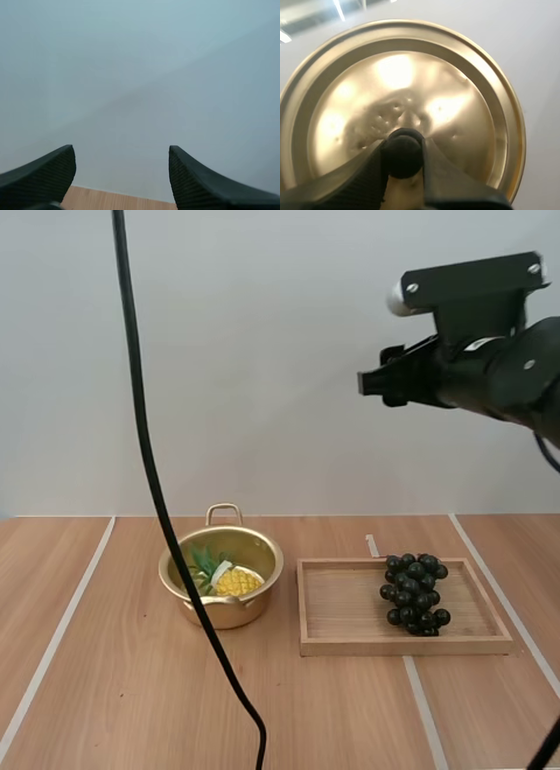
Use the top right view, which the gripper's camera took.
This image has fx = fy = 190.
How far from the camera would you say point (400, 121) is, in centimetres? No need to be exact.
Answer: Approximately 15 centimetres.
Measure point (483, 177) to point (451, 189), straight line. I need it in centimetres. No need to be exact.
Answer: Approximately 10 centimetres.
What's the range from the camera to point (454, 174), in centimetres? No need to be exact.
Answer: Approximately 7 centimetres.
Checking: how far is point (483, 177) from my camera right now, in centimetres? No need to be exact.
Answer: Approximately 15 centimetres.
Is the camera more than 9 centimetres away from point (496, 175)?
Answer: Yes.
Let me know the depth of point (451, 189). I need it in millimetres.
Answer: Approximately 60 millimetres.
